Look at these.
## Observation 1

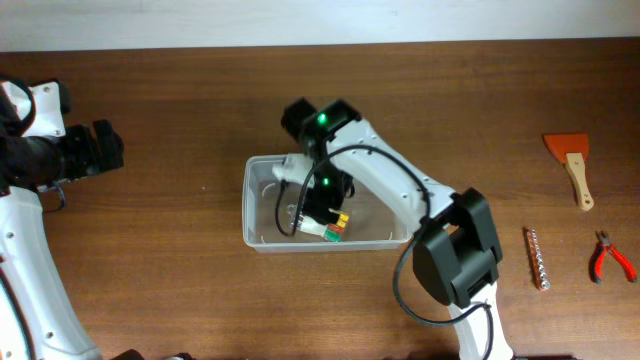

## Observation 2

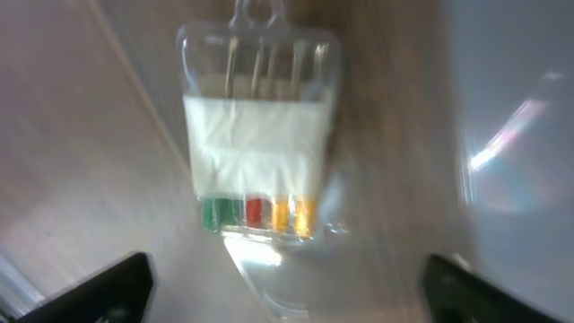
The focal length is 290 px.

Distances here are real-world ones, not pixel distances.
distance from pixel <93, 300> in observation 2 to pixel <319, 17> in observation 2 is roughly 13.8 centimeters
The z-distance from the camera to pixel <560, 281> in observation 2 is 19.2 centimeters.
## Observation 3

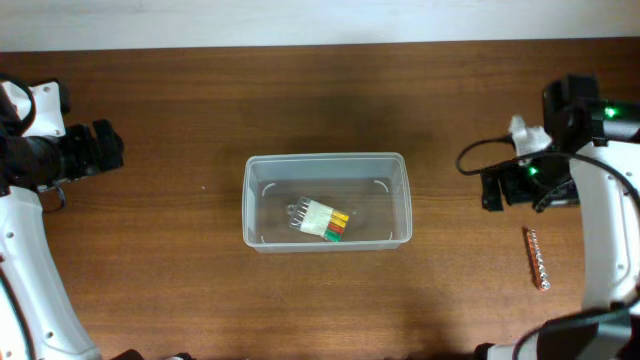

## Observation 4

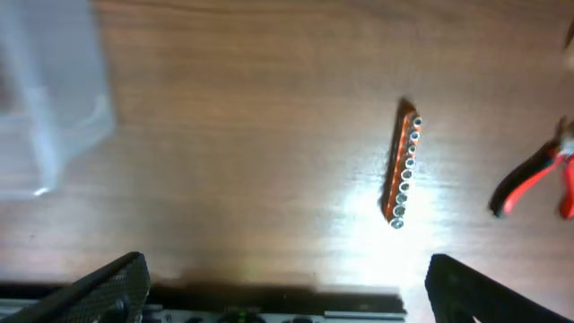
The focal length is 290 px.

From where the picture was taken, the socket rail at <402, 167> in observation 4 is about 27.8 centimeters away.
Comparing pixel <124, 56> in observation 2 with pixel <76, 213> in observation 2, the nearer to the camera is pixel <124, 56> in observation 2.
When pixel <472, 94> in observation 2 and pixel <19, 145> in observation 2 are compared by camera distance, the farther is pixel <19, 145> in observation 2.
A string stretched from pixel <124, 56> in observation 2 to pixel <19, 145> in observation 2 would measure 10.7 centimeters.
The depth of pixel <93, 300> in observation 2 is 6.6 centimeters.
